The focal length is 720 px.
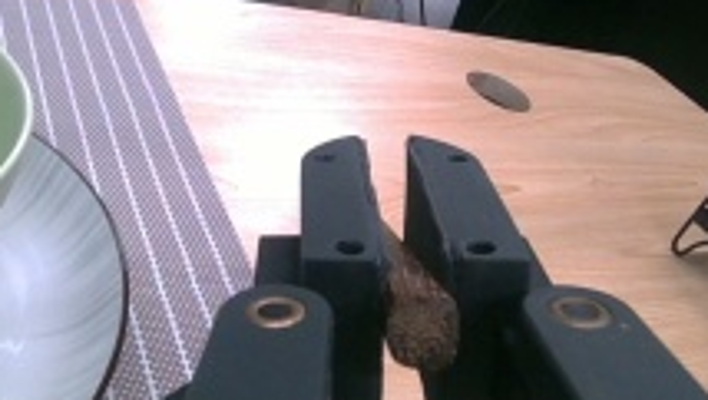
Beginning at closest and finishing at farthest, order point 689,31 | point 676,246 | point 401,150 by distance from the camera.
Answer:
point 401,150, point 676,246, point 689,31

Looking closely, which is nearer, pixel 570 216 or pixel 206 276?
pixel 206 276

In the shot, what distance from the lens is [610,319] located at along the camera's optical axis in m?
0.072

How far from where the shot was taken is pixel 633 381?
6.3 cm

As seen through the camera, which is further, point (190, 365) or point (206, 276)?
point (206, 276)

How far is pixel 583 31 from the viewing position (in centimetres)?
164.7

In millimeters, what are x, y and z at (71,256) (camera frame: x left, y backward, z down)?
(88, -219, 17)

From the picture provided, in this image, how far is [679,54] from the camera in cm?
146.9

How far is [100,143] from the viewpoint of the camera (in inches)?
11.70

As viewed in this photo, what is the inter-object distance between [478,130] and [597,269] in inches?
4.60

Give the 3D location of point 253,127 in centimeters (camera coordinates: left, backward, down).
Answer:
(5.0, -35.3, -3.6)

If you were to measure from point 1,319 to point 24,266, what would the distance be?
1.9 cm

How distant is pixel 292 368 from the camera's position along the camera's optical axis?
2.49 inches

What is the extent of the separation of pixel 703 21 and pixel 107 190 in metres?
1.432

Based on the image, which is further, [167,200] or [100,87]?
[100,87]

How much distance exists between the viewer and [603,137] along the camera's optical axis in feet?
1.670

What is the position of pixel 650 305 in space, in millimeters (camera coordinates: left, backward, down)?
(-145, -364, 51)

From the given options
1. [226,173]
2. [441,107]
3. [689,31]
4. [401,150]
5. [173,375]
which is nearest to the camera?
[173,375]

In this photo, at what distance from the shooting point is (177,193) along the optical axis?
11.53 inches

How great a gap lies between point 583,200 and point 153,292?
0.887 ft

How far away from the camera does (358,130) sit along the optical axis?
38.8 cm
